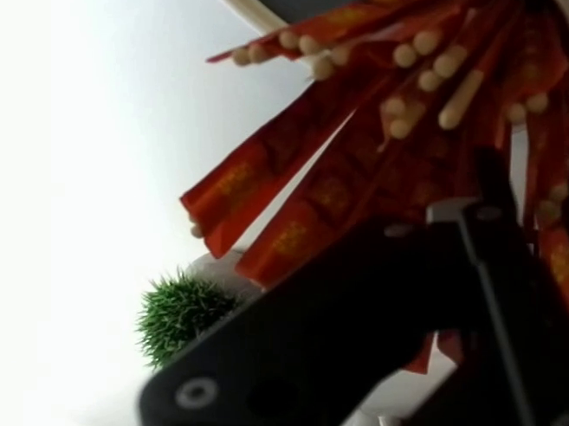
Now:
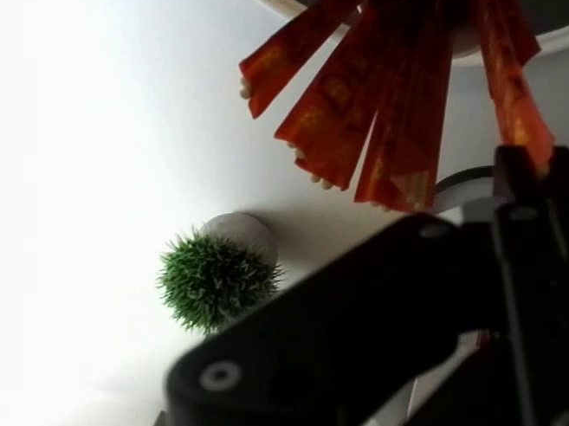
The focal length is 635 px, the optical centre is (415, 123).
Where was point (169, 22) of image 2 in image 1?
[162, 43]
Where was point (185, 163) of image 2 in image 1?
[176, 193]
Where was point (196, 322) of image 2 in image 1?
hidden
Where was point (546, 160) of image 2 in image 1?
on the gripper
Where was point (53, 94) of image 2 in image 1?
[35, 109]
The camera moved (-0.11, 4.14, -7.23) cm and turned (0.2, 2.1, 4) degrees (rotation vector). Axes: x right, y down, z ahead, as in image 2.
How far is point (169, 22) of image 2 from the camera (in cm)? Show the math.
Same point in image 1: (162, 43)
Lens distortion: small
With the camera's turn undone = (162, 43) rotated by (-0.2, -2.1, -4) degrees = (130, 63)
Disparity in y = 63 - 22 = 41 px
Pixels from centre = 63 - 123 = -60 px
Depth = (focal length * move down - pixels from centre * move ahead) / disparity = (635 * 4.14 - (-60) * (-7.23)) / 41 = (2628.9 - 433.8) / 41 = 2195.1 / 41 = 53.5 cm
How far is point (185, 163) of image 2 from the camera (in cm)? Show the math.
Same point in image 1: (176, 193)
Lens distortion: small
With the camera's turn undone = (176, 193) rotated by (-0.2, -2.1, -4) degrees = (155, 214)
Disparity in y = 214 - 163 = 51 px
Pixels from centre = 214 - 123 = 91 px
Depth = (focal length * move down - pixels from centre * move ahead) / disparity = (635 * 4.14 - 91 * (-7.23)) / 51 = (2628.9 - (-657.93)) / 51 = 3286.83 / 51 = 64.4 cm
